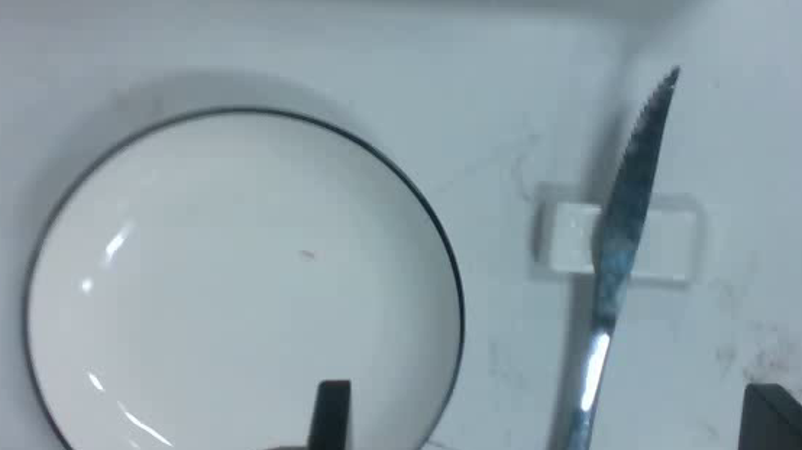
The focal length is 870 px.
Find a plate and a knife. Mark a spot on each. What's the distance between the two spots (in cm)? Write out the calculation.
Plate: pixel (243, 301), depth ~ 38.1 cm
Knife: pixel (605, 323), depth ~ 38.6 cm
Offset across the image ~ 15.9 cm
Depth offset = 38.6 - 38.1 = 0.5 cm
Straight-line distance = sqrt(offset across the image**2 + depth offset**2) = sqrt(15.9**2 + 0.5**2) = 15.9 cm
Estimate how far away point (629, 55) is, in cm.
38.2
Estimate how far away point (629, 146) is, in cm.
36.5
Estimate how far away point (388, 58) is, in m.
0.38
